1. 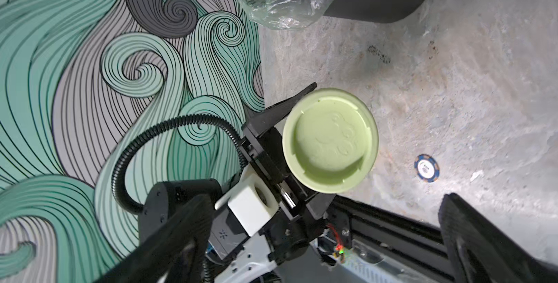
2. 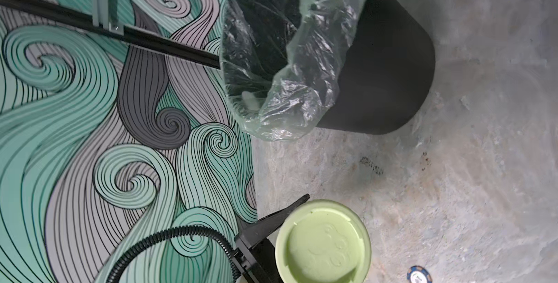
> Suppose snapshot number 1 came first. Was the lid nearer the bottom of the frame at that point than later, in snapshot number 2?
no
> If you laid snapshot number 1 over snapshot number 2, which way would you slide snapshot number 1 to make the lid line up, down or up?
down
